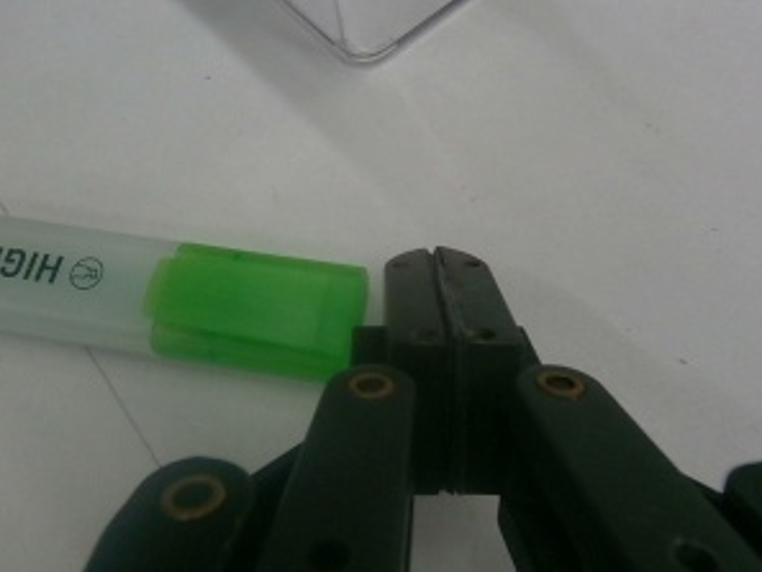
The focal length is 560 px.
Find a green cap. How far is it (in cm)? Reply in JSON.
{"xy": [247, 309], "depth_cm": 10.6}
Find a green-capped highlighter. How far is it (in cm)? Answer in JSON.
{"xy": [101, 288], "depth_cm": 11.0}
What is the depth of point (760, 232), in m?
0.119
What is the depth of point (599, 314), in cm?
11.5
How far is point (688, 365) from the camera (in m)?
0.110
